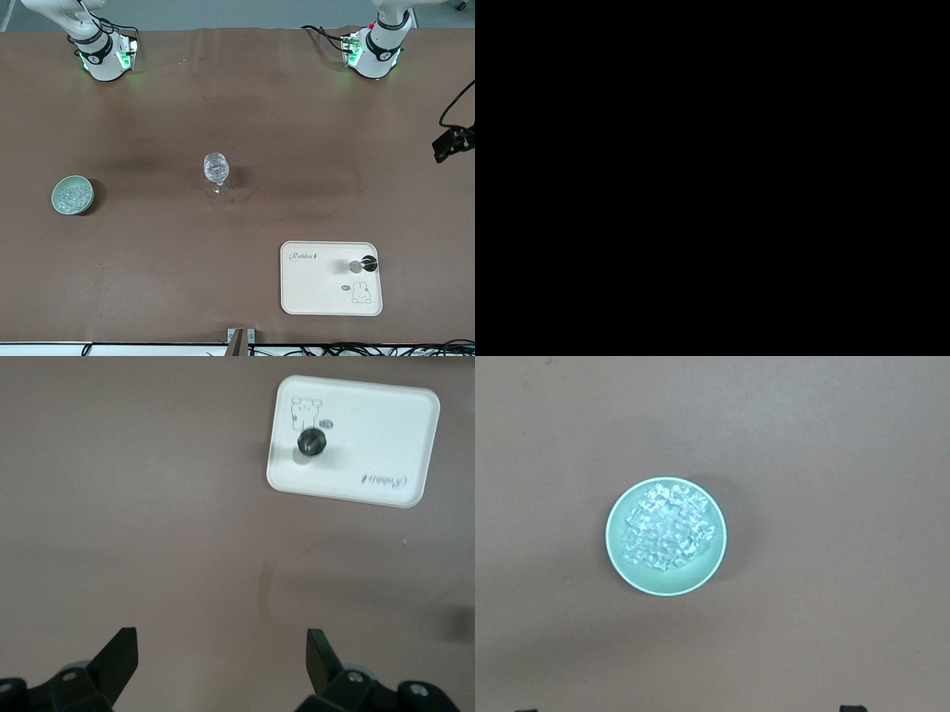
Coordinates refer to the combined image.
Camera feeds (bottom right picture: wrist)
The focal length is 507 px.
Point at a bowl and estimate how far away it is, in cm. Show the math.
Location: (621, 560)
Edge pixels: (606, 537), (727, 537)
Apparent size = 727 - 606 = 121 px
Real size ~ 13.6 cm
Distance from the camera = focal length * real size / apparent size = 507 * 13.6 / 121 = 57.0 cm
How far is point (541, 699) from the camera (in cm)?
63.6
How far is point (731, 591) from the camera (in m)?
0.628
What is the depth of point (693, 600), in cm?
62.8
